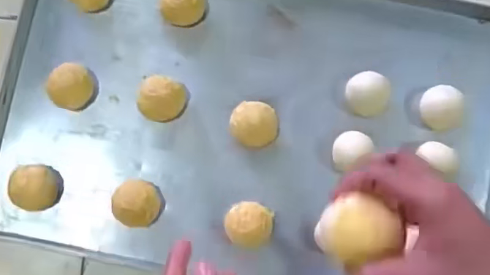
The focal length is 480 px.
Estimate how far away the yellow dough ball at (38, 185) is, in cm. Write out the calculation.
Opposite edges: (6, 188), (63, 188)
Real size ≈ 7.6 cm
Size in the image = 63 - 6 = 57 px
Depth = focal length * real size / size in the image = 480 * 7.6 / 57 = 64.0 cm
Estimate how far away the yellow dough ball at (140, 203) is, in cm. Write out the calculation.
Opposite edges: (110, 203), (164, 203)
Real size ≈ 7.2 cm
Size in the image = 164 - 110 = 54 px
Depth = focal length * real size / size in the image = 480 * 7.2 / 54 = 64.0 cm
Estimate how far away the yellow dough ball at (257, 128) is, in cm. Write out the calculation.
Opposite edges: (229, 124), (279, 124)
Real size ≈ 6.8 cm
Size in the image = 279 - 229 = 50 px
Depth = focal length * real size / size in the image = 480 * 6.8 / 50 = 65.3 cm
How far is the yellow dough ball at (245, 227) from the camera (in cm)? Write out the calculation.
Opposite edges: (223, 224), (274, 224)
Real size ≈ 6.7 cm
Size in the image = 274 - 223 = 51 px
Depth = focal length * real size / size in the image = 480 * 6.7 / 51 = 63.1 cm
